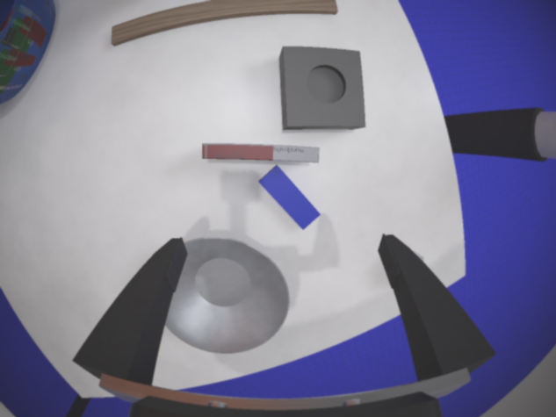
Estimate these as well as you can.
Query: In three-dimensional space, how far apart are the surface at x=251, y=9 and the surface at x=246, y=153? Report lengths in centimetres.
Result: 14.6
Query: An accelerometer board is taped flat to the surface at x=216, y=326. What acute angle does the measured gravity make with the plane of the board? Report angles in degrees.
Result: 46
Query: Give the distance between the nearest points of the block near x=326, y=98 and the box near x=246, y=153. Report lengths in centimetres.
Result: 1.5
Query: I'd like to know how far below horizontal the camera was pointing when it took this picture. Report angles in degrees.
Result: 76
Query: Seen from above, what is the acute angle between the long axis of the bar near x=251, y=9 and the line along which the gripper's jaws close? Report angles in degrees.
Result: 6
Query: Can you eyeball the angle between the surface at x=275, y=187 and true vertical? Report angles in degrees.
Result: 90
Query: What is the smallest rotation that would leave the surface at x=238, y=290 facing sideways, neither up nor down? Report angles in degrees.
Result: 90
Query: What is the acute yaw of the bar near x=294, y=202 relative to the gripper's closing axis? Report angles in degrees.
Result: 49
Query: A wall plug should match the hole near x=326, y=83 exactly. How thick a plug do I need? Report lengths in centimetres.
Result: 3.5
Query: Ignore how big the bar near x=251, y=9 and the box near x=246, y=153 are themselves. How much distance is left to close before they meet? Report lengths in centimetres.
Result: 12.5
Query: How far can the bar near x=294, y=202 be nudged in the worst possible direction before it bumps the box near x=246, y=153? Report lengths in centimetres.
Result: 0.4
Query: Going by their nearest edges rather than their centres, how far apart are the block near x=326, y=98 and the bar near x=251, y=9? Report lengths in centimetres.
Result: 4.9
